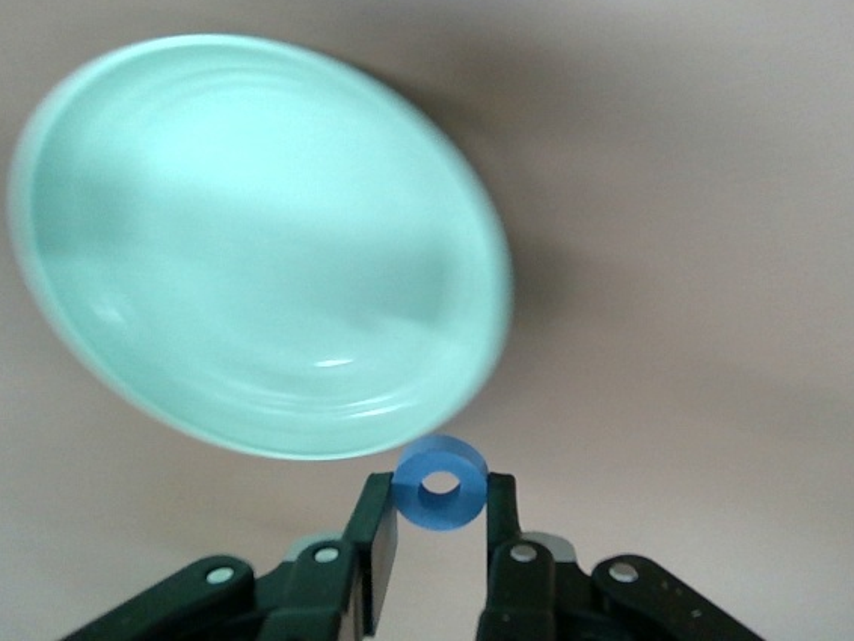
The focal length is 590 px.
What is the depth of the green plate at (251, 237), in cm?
24.0
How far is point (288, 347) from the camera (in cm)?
28.2
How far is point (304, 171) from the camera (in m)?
0.237
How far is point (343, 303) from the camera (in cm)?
26.8
